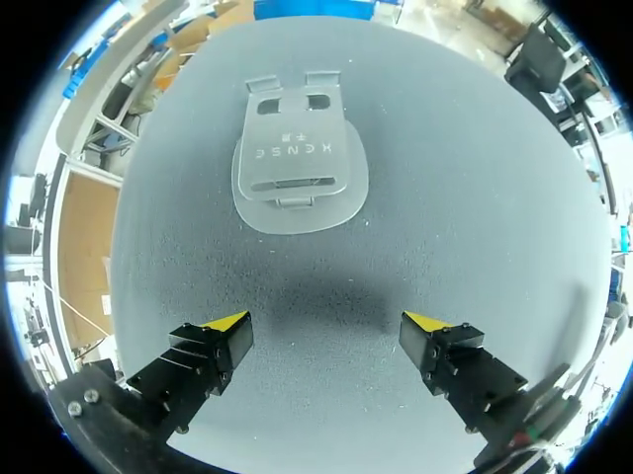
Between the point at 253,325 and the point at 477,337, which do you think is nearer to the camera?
the point at 477,337

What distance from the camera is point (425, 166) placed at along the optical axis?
0.12 metres

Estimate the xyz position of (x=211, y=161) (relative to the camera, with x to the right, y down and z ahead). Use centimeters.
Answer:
(-8.0, -5.8, 12.1)

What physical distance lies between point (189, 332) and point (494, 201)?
21.2 cm

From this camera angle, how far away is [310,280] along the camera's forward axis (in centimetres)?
12.0

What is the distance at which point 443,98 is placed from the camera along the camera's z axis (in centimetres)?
12.8

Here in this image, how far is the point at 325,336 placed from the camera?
11.8 centimetres

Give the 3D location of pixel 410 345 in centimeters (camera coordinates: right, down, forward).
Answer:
(4.2, 5.0, 8.8)

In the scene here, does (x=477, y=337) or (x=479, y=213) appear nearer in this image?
(x=477, y=337)

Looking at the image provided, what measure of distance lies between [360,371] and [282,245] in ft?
0.32

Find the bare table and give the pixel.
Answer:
(465,197)

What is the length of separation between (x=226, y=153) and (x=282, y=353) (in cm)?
13.8

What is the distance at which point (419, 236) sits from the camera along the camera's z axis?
122 millimetres

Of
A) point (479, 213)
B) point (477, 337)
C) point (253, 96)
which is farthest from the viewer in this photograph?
point (479, 213)

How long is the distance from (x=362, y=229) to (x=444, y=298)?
0.07 meters

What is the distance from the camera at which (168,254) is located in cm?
11.8

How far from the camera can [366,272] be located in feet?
0.40

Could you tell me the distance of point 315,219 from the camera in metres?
0.12
